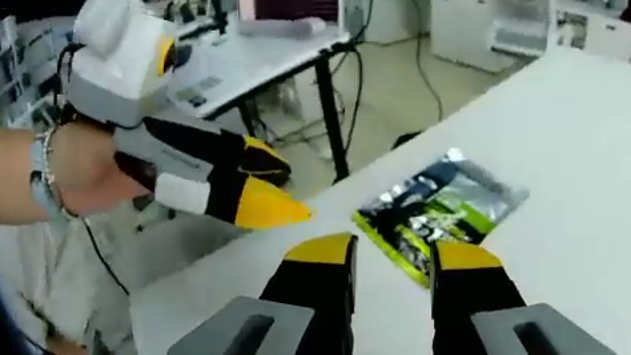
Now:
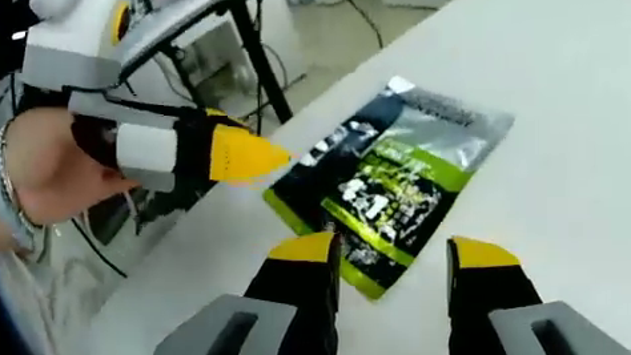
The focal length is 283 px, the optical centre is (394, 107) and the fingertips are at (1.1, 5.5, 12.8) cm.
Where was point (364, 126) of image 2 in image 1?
[428, 181]
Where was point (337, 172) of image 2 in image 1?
[407, 210]
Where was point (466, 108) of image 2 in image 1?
[498, 180]
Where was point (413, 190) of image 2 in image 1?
[456, 229]
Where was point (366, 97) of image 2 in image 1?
[430, 160]
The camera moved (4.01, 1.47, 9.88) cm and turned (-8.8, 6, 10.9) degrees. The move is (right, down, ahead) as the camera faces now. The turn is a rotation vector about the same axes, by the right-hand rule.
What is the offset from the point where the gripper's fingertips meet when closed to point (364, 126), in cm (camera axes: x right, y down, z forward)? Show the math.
Same point in image 1: (428, 181)
Lens distortion: small
Corrected for the turn = (428, 181) rotated by (8.8, -6, -10.9) degrees = (407, 131)
Disparity in x = 407 - 364 = 43 px
Pixels from centre = 407 - 394 = 13 px
Depth = (focal length · move right - pixels from centre · move ahead) / disparity = (283 · 4.01 - 13 · 9.88) / 43 = (1134.83 - 128.44) / 43 = 1006.39 / 43 = 23.4 cm
Right of the camera = (x - centre x) · depth / focal length = (364 - 394) · 23.4 / 283 = -2.5 cm
Down from the camera = (y - centre y) · depth / focal length = (126 - 107) · 23.4 / 283 = 1.6 cm
Offset = (right, down, depth) - fingertips = (-2.5, 1.6, 23.4) - (1.1, 5.5, 12.8) = (-3.6, -3.9, 10.6) cm
Would closing now pinch that exact spot? no
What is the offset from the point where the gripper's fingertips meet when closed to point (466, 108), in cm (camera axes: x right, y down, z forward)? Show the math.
Same point in image 1: (498, 180)
Lens distortion: small
Corrected for the turn = (498, 180) rotated by (8.8, -6, -10.9) degrees = (471, 117)
Disparity in y = 117 - 108 = 9 px, too small to triangulate
Depth by eye ≈ 22.2 cm
Right of the camera ≈ 5.8 cm
Down from the camera ≈ 0.0 cm
Offset = (right, down, depth) - fingertips = (5.8, 0.0, 22.2) - (1.1, 5.5, 12.8) = (4.7, -5.5, 9.4) cm
Would closing now pinch that exact spot? no
